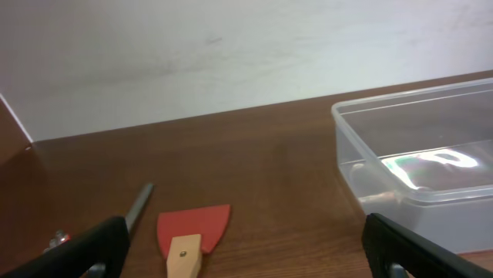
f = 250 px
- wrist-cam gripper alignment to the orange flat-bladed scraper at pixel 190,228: left 3 inches, down 6 inches
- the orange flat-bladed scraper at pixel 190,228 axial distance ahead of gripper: 6 inches
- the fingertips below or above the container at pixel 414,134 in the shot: below
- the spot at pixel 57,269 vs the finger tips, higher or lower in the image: lower
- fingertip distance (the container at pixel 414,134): 14 inches
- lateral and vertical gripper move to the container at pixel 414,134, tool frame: right 9 inches, down 3 inches
